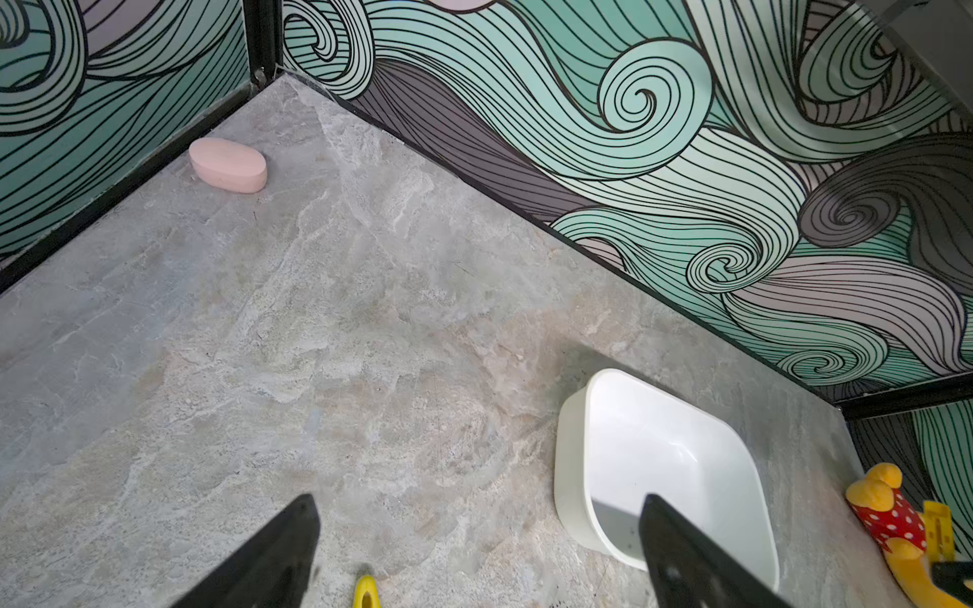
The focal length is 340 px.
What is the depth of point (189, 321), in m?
0.272
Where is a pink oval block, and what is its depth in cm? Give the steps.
Location: (228, 163)
Edges: (221, 188), (233, 142)
Size in the image = √((233 − 221)² + (188 − 142)²) = 48 px
Real size ≈ 4.4 cm
Distance from the camera = focal length × real size ÷ size in the image = 340 × 4.4 ÷ 48 = 31.2 cm
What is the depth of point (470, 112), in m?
0.464
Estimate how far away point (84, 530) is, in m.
0.206
